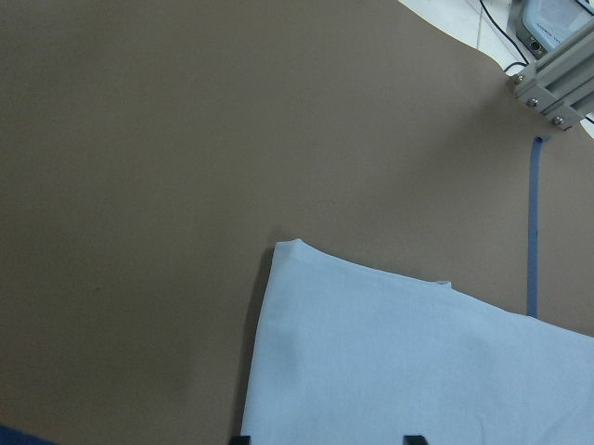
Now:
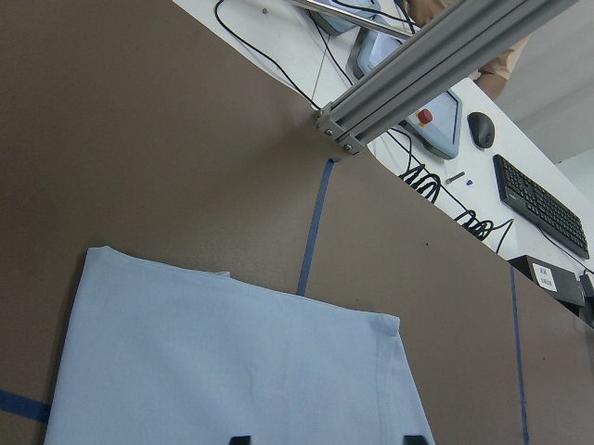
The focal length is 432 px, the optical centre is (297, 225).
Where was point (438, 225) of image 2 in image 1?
out of view
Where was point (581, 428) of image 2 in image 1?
out of view
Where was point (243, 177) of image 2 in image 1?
[439, 168]
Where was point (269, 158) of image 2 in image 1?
[465, 142]
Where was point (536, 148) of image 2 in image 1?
out of view
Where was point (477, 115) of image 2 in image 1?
out of view
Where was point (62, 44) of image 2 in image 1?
[217, 15]
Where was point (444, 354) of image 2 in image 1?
out of view
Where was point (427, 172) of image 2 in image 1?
out of view
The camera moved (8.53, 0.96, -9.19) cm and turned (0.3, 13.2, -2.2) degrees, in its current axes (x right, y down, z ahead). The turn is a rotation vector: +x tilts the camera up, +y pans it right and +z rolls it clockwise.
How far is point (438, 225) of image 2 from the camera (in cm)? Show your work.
Same point in image 1: out of view, so can't triangulate
Depth ≈ 63.0 cm
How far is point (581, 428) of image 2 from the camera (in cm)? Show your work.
Same point in image 1: out of view, so can't triangulate
Depth ≈ 67.6 cm
